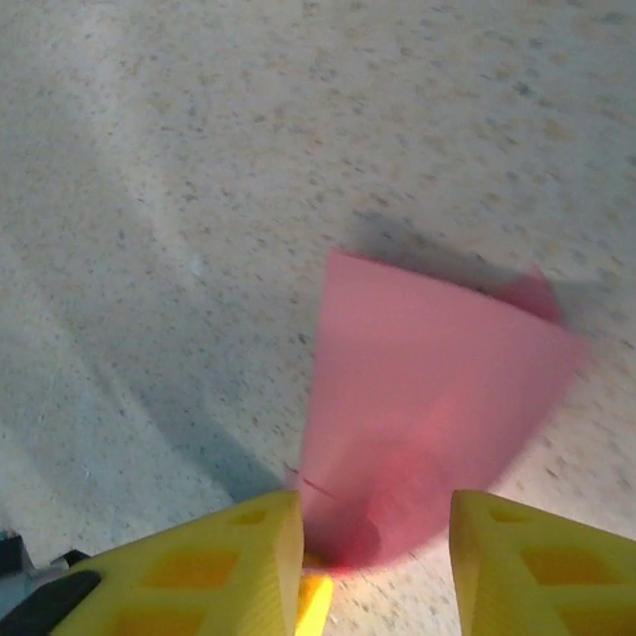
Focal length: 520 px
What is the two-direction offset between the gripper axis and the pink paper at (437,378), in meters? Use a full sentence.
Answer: The alignment correction needed for the pink paper at (437,378) in the tool frame is 0.023 metres to the right and 0.026 metres down.
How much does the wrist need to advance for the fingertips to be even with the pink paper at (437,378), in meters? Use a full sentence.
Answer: Measured along the approach axis, the fingertips are short of the pink paper at (437,378) by 0.088 metres.
